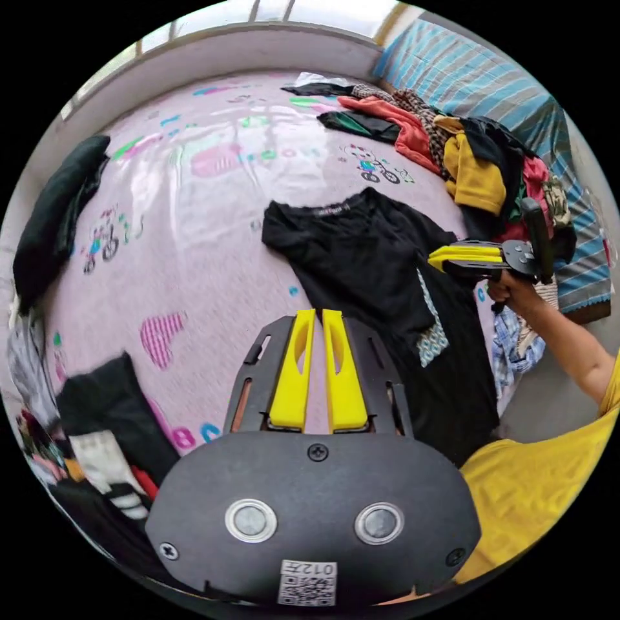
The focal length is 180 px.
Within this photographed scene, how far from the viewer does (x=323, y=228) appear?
0.37 meters

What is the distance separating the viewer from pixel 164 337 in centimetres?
26.5

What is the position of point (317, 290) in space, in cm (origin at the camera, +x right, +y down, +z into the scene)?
(1.0, -4.7, 33.4)

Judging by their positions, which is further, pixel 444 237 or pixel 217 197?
pixel 444 237

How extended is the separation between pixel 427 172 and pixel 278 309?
92.1cm

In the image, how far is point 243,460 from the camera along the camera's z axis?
1.71 inches

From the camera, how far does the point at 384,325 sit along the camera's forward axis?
0.36 m

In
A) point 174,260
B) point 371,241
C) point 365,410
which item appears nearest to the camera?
point 365,410

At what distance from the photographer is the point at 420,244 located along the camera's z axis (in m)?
0.43

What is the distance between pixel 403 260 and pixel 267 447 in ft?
1.44

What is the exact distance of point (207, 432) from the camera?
25.1cm

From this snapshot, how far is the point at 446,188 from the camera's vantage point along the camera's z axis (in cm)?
56.7

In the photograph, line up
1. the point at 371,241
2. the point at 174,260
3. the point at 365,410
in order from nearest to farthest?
1. the point at 365,410
2. the point at 174,260
3. the point at 371,241

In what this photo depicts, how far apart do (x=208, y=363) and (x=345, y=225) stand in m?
0.40

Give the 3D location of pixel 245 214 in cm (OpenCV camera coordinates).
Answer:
(-14.4, -21.8, 34.0)

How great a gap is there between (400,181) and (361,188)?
0.21 m

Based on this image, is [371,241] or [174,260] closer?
[174,260]

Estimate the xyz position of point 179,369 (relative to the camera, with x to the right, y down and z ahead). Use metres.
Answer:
(-0.235, 0.094, 0.260)

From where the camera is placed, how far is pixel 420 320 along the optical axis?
0.37 metres

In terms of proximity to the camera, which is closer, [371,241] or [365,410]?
[365,410]

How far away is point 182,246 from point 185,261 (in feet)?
0.12

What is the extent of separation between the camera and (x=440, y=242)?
0.43 metres
